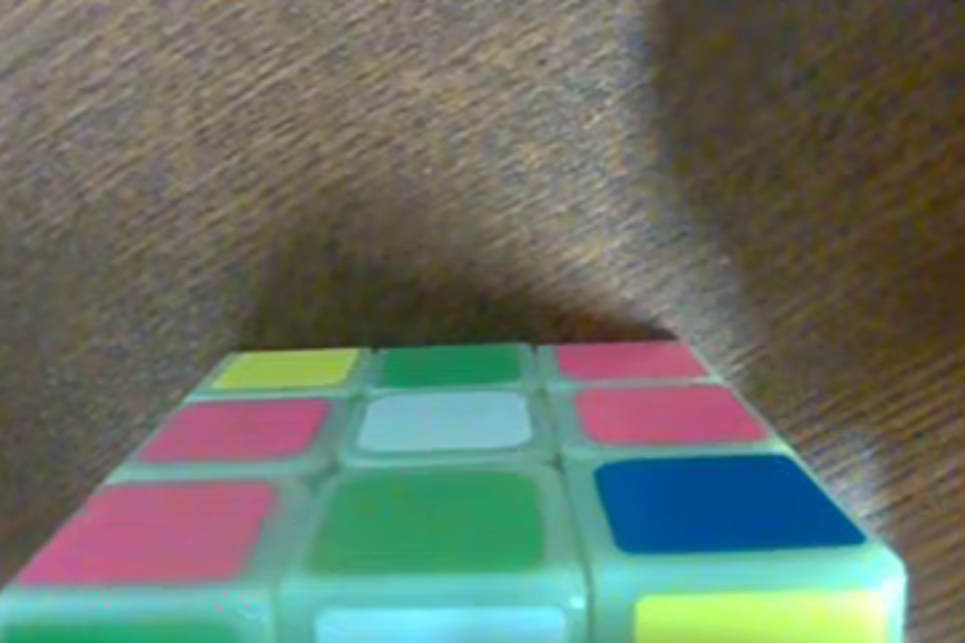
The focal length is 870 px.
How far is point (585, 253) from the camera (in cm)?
10.4
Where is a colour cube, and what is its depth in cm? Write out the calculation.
Pixel: (475, 569)
Opposite edges: (25, 567), (902, 567)
Span in the image = 902 - 25 = 877 px
Actual span ~ 5.6 cm
Depth = focal length * actual span / span in the image = 870 * 5.6 / 877 = 5.6 cm
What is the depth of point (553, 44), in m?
0.099
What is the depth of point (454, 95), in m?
0.100
